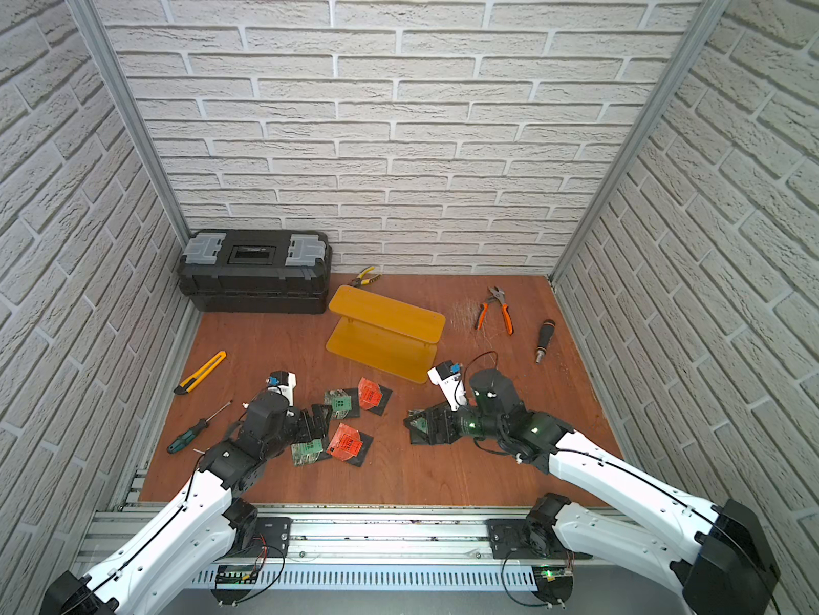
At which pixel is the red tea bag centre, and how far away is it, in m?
(370, 392), 0.963 m
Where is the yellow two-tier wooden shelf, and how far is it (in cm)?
(375, 330), 94.2 cm
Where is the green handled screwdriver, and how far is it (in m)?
(181, 441), 0.859 m
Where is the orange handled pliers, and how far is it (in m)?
(496, 294), 1.167 m
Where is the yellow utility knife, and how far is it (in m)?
(187, 385), 0.955 m
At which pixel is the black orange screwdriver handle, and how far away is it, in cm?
(547, 330), 107.8 cm
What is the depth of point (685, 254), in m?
0.772
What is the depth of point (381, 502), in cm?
80.9
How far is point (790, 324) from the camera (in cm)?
57.9
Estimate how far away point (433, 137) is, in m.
0.919
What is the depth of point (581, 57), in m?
0.782
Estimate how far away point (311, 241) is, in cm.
107.0
